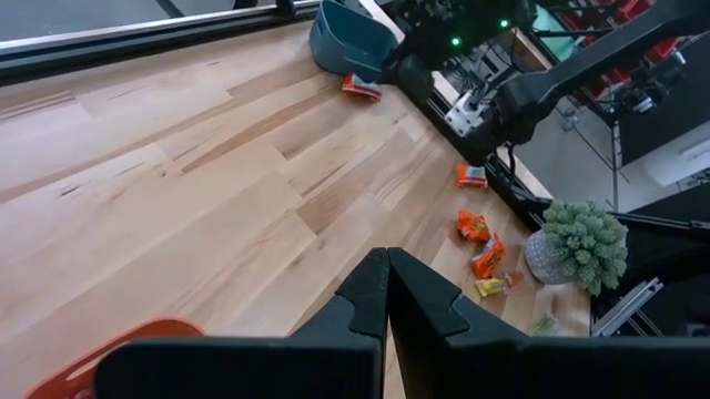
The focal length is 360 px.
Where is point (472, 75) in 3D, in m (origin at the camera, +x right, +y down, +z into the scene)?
(0.867, -0.961, 2.707)

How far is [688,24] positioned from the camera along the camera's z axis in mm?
475

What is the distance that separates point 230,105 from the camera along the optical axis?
0.425m

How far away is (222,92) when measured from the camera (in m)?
0.428

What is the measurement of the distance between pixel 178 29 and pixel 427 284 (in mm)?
465

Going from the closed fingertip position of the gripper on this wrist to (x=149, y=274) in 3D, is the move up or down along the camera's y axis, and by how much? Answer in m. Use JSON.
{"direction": "down", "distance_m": 0.039}

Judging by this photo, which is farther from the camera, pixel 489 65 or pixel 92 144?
pixel 489 65

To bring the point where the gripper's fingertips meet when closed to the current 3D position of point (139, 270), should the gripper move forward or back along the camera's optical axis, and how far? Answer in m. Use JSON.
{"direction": "forward", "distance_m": 0.180}

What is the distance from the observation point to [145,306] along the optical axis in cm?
28.0

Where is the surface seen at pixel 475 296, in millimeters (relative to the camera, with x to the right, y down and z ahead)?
(165, 131, 501)

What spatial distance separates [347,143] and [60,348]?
14.83 inches

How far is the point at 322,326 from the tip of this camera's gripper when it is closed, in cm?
5.1

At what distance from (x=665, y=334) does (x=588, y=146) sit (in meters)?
4.428

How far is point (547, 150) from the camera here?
3631 mm

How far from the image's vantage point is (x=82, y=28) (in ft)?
4.472

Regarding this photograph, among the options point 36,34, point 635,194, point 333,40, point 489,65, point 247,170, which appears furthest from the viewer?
point 635,194

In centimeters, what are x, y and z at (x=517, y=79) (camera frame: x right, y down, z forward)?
(26.5, -20.5, 59.0)

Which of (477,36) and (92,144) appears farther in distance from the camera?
(477,36)

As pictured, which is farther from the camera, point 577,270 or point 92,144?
point 577,270

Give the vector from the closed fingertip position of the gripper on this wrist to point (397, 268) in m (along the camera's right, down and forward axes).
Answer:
(0.000, -0.003, -0.020)

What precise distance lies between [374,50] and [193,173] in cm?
43.5

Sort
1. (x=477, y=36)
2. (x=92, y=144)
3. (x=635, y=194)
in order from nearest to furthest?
(x=92, y=144), (x=477, y=36), (x=635, y=194)

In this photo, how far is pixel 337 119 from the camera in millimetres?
524

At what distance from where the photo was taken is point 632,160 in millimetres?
4338

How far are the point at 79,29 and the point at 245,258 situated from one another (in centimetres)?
156.0

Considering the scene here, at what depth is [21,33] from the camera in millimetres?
1218

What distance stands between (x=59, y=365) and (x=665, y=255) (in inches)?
31.07
